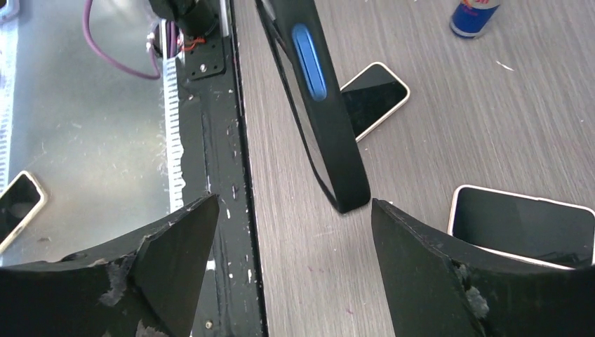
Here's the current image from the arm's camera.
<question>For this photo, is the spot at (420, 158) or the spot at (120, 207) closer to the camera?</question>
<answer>The spot at (420, 158), I think.</answer>
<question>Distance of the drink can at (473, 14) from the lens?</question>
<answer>Around 37.4 centimetres.</answer>
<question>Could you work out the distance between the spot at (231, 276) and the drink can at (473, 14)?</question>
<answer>Estimated: 47.2 centimetres.</answer>
